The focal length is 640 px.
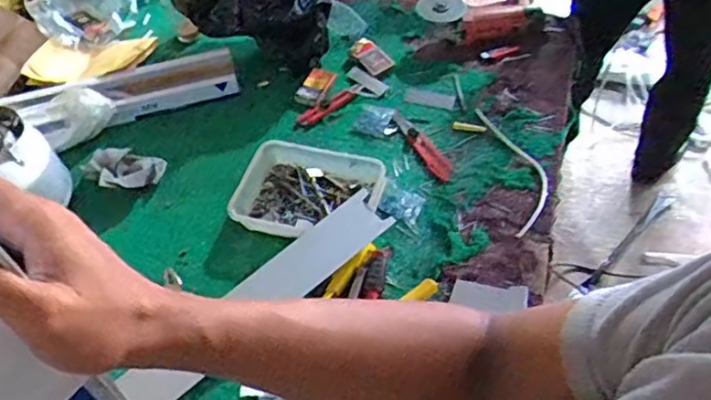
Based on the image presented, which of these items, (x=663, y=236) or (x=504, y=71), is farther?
(x=663, y=236)

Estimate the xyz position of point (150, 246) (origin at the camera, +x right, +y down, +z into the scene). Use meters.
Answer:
(-0.331, 0.074, 1.033)

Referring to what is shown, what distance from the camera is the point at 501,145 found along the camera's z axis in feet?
3.779

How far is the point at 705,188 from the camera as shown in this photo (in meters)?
1.915

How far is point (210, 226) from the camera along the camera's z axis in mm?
1063

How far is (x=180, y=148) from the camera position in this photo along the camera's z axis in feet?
4.163

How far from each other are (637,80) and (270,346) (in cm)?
224.6

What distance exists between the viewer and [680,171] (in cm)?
193.2

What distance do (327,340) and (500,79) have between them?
3.209ft

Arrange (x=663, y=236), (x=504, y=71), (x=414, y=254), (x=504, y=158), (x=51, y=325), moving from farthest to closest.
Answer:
(x=663, y=236), (x=504, y=71), (x=504, y=158), (x=414, y=254), (x=51, y=325)

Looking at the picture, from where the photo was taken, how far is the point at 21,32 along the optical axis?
1330 mm

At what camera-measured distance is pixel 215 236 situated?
1.040 metres

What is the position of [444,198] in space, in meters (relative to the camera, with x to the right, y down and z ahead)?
(0.148, -0.002, 1.063)

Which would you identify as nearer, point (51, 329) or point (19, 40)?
point (51, 329)

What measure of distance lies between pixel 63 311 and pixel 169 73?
42.52 inches

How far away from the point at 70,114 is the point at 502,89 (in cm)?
81.7

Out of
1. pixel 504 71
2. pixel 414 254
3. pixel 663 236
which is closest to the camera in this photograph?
pixel 414 254

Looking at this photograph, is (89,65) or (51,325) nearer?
(51,325)

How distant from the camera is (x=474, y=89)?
4.063 ft

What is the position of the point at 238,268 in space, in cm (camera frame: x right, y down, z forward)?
(-18.4, 10.9, 101.3)

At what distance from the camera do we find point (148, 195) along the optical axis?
108.6 centimetres

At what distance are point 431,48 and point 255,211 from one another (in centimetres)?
55.3

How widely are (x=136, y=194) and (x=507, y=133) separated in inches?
25.97
